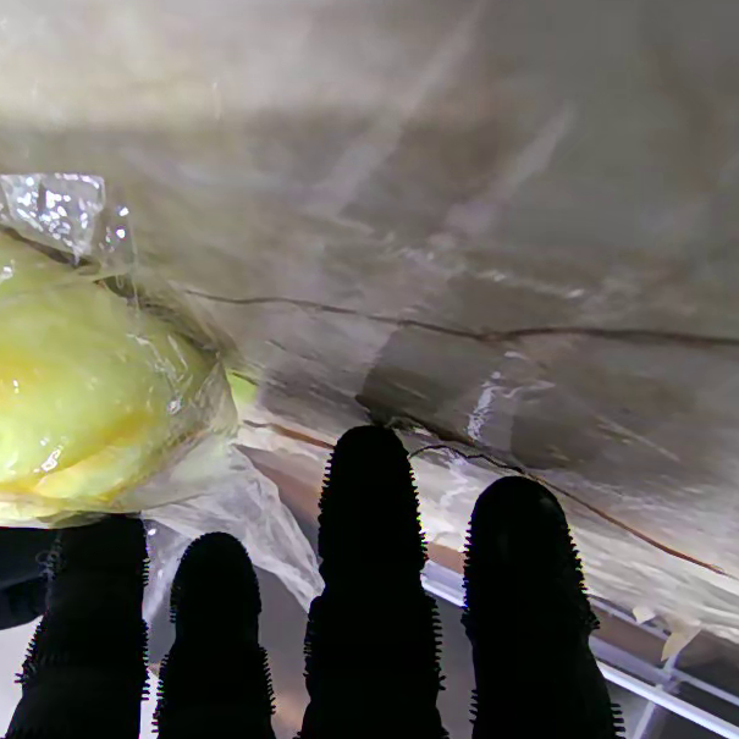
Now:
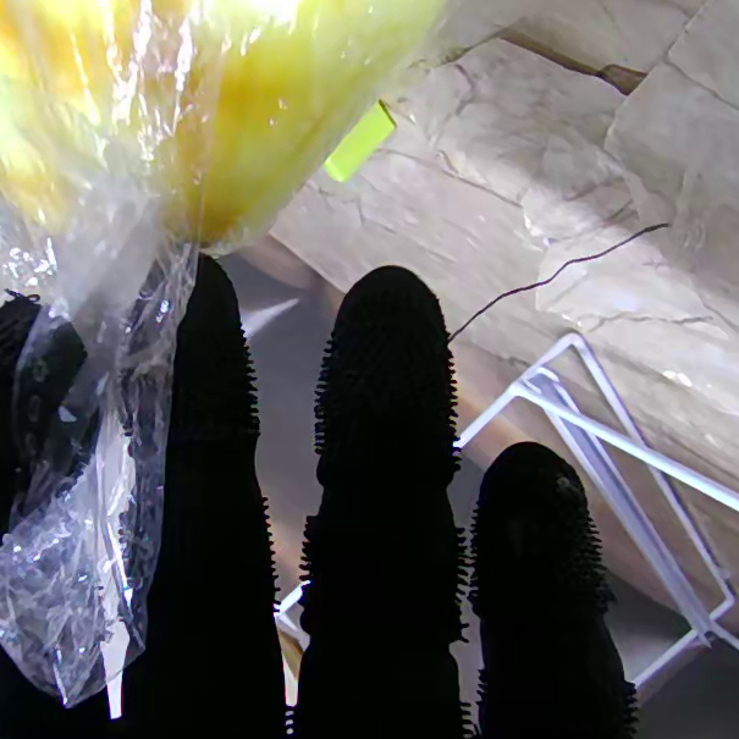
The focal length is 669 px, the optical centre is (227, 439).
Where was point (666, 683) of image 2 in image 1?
[659, 735]
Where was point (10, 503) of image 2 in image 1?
on the gripper
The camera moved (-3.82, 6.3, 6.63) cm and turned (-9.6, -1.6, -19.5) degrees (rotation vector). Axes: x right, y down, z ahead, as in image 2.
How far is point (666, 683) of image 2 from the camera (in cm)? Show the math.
In image 1: (659, 735)
Lens distortion: small
Corrected for the turn = (659, 735) rotated by (9.6, 1.6, 19.5) degrees = (554, 734)
Parallax in x = 554 - 666 = -112 px
Pixels from centre = 554 - 227 = 327 px
Depth = (focal length * move right - pixels from centre * move ahead) / parallax = (669 * (-3.82) - 327 * 6.63) / (-112) = (-2555.58 - 2168.01) / (-112) = -4723.59 / (-112) = 42.2 cm
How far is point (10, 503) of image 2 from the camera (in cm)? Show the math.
In image 1: it moves with the camera, so can't triangulate
Depth by eye ≈ 8.3 cm
